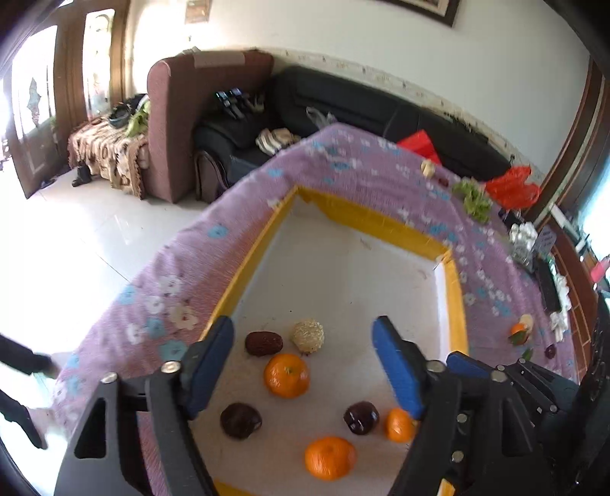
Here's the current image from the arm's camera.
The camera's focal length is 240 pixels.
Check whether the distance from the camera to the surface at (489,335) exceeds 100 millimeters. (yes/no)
yes
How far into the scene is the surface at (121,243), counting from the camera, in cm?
105.3 centimeters
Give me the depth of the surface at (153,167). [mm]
1103 millimeters
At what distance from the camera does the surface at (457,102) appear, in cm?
110.3 centimeters
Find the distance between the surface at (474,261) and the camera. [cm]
34.2 centimeters
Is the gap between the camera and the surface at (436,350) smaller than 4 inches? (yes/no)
no
